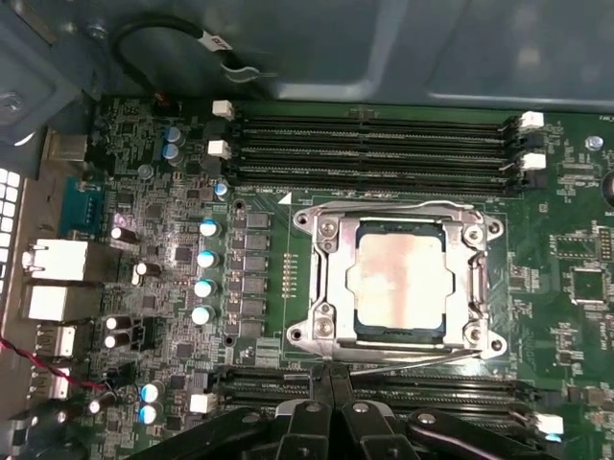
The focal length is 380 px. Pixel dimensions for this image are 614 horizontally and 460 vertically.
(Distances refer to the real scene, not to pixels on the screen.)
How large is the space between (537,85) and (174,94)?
0.588 feet

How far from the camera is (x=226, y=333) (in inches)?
7.12

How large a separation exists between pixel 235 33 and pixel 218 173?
0.194 ft

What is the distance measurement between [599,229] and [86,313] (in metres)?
0.248

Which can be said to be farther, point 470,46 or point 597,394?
point 597,394

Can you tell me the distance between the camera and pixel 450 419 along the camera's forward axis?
107mm

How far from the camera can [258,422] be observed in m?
0.104

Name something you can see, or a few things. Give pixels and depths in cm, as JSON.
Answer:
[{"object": "cpu", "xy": [398, 278], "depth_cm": 17.6}]

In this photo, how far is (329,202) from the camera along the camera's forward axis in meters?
0.188

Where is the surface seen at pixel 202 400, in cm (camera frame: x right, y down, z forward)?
(-4.3, 7.0, 16.0)

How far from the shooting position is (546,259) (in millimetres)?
184

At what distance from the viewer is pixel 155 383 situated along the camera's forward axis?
17.4 centimetres

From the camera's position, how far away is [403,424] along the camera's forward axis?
0.353 ft

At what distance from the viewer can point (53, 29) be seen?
13.1 cm

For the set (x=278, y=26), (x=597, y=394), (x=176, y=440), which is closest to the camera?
(x=176, y=440)

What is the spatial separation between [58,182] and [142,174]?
37 mm

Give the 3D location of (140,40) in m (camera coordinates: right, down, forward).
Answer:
(-0.067, -0.079, 0.154)

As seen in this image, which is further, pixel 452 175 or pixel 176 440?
pixel 452 175
